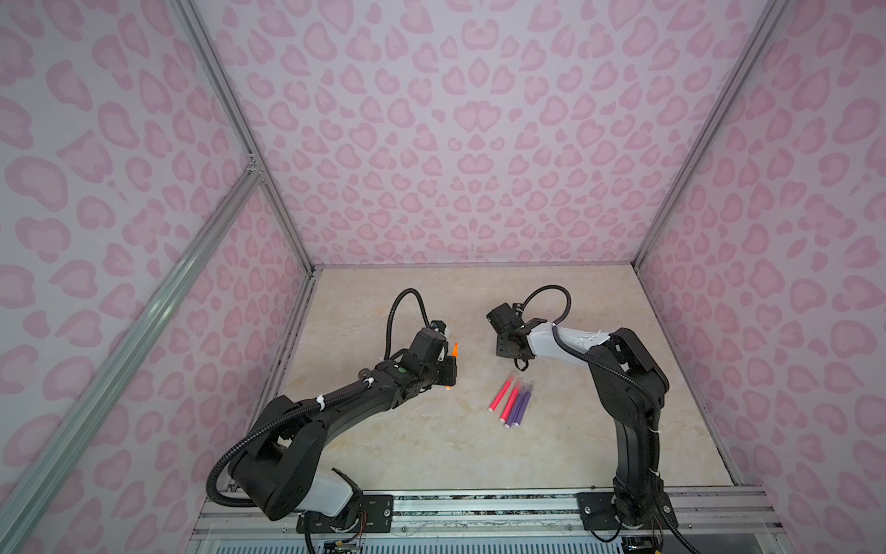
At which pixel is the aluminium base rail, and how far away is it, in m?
(588, 513), 0.746 m
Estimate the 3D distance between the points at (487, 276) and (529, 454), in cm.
58.8
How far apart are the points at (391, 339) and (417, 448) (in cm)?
32.3
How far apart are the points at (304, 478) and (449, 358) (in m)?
0.40
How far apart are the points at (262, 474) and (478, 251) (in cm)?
93.9
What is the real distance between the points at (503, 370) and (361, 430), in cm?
40.9
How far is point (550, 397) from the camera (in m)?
0.93
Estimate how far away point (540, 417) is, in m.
0.89
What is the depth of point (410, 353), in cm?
68.8
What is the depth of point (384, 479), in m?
0.81
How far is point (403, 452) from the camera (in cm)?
83.9
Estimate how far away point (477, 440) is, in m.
0.85
